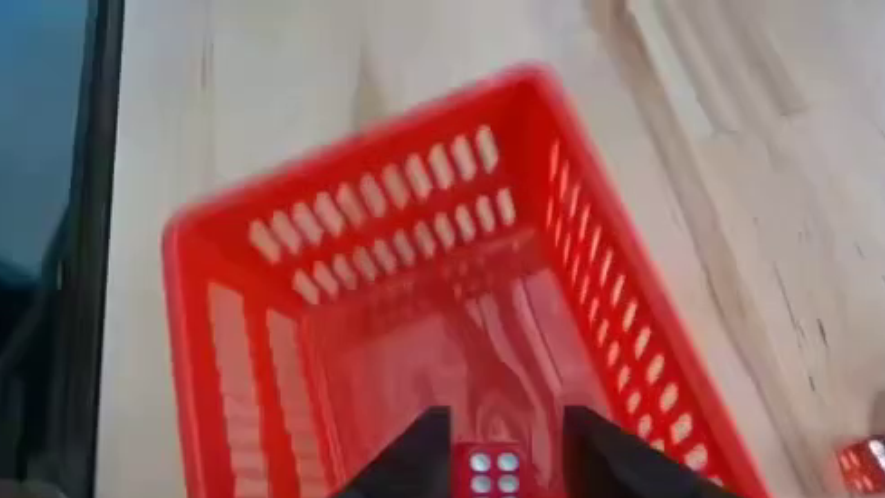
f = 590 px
What's the fingertip-to-target distance if the target is the red die seen at (884, 460)?
(1) 139 mm
(2) 99 mm
(3) 195 mm
(2) 99 mm
In which lateral direction, left or right, does the red basket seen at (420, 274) sit relative to the gripper?
(1) left
(2) right
(1) left
What is the depth gap between the gripper fingertips and the red basket, along the approach direction only?
(1) 52 mm
(2) 338 mm
(3) 181 mm
(4) 97 mm
(4) 97 mm
